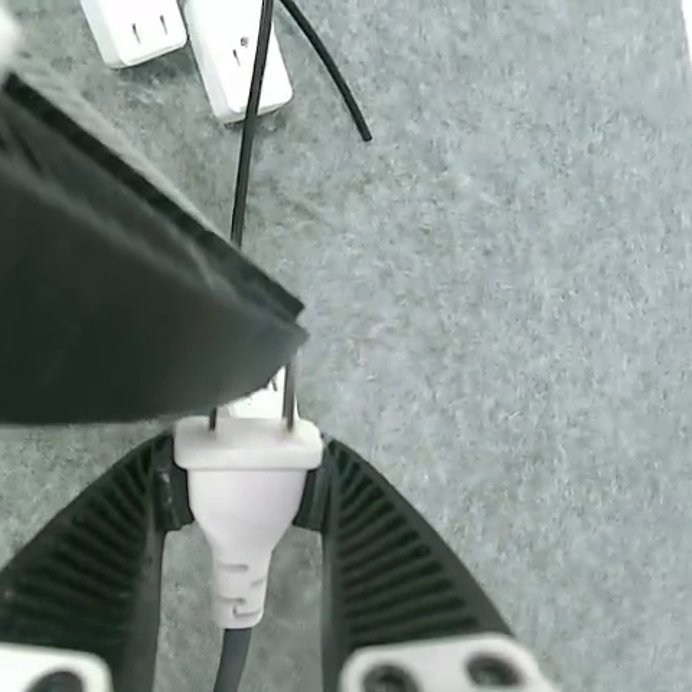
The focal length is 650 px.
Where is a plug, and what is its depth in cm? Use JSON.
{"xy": [134, 32], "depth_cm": 25.6}
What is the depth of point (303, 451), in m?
0.123
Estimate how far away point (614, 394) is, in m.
0.374
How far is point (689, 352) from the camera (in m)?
0.403
